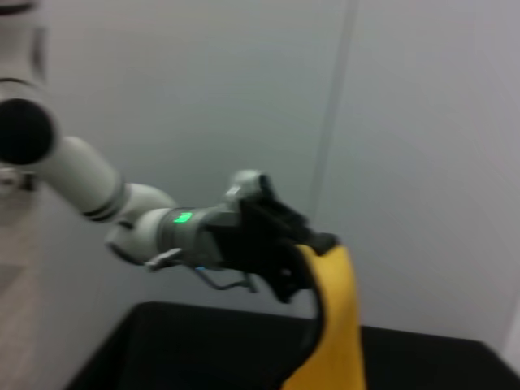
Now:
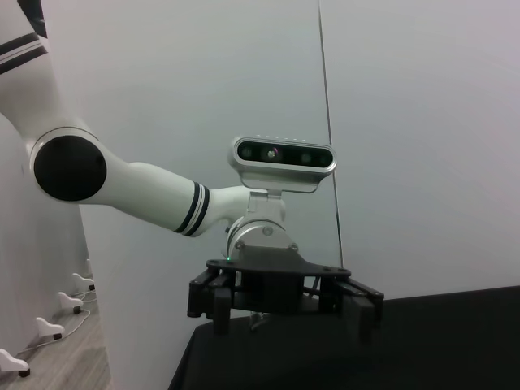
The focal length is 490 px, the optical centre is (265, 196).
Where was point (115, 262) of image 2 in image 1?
[67, 217]
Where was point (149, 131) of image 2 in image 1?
[145, 91]
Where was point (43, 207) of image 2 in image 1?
out of view
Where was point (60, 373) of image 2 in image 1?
out of view
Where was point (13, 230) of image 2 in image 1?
out of view
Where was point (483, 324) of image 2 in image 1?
[414, 371]
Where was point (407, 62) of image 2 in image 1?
[422, 105]
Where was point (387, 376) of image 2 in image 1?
out of view
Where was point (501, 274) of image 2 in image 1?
[437, 324]
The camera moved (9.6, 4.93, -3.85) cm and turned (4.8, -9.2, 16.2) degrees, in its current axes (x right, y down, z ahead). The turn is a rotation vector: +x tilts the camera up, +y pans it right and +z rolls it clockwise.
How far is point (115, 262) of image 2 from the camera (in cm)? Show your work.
In image 1: (67, 217)
Lens distortion: small
Corrected for the turn = (67, 217) rotated by (-4.8, 9.2, -16.2) degrees = (170, 298)
Disparity in x = 170 − 115 = 55 px
Pixels from centre = 170 − 265 = -95 px
Depth = (focal length × move right − pixels from centre × move ahead) ÷ disparity = (490 × 9.6 − (-95) × (-3.85)) ÷ 55 = (4704 − 365.75) ÷ 55 = 4338.25 ÷ 55 = 78.9 cm
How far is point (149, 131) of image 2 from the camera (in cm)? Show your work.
In image 1: (145, 91)
Lens distortion: small
Corrected for the turn = (145, 91) rotated by (-4.8, 9.2, -16.2) degrees = (208, 160)
Disparity in x = 208 − 149 = 59 px
Pixels from centre = 208 − 265 = -57 px
Depth = (focal length × move right − pixels from centre × move ahead) ÷ disparity = (490 × 9.6 − (-57) × (-3.85)) ÷ 59 = (4704 − 219.45) ÷ 59 = 4484.55 ÷ 59 = 76.0 cm
